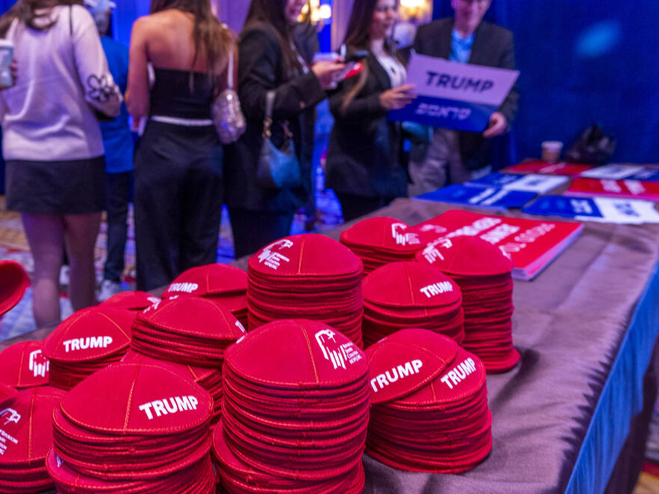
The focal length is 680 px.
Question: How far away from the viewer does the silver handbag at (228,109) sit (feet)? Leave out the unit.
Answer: 8.2

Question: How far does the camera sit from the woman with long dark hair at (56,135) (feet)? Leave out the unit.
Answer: 7.8

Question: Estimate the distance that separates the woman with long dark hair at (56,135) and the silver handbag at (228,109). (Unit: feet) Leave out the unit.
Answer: 2.0

